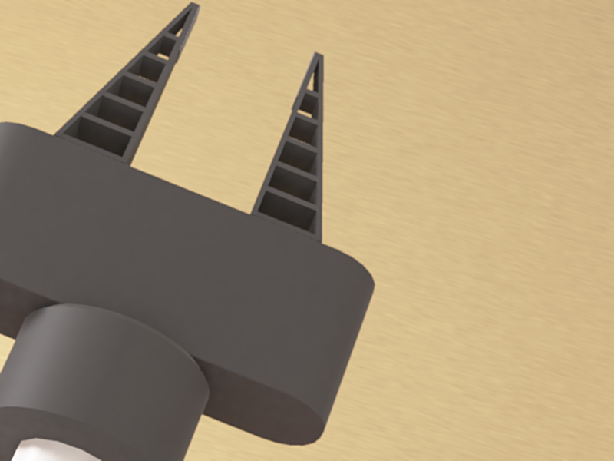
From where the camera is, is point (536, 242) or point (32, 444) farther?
point (536, 242)

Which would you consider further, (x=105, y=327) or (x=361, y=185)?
(x=361, y=185)

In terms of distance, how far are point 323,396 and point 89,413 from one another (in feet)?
0.30

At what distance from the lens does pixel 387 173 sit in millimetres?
1916

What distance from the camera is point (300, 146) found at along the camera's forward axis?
2.438ft

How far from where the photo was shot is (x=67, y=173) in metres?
0.70

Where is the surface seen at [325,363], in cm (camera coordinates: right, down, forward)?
(0.7, 4.9, 69.1)

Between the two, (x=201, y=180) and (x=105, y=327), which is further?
(x=201, y=180)

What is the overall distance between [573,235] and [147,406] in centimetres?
129.2

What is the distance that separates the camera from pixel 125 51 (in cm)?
194.3

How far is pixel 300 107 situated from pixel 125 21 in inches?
47.74

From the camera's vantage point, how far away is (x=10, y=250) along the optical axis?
68.1 cm

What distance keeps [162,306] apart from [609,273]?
1261mm

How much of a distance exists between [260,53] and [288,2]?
0.216ft

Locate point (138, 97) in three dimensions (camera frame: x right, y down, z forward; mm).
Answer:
(-67, -53, 752)

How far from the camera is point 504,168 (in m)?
1.93

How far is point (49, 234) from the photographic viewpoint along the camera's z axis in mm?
688

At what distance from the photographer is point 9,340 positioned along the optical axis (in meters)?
1.83

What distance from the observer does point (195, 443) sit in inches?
71.15

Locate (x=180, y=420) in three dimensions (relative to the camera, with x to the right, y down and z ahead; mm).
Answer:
(-45, 67, 668)

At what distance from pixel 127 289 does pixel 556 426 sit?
1.20 m
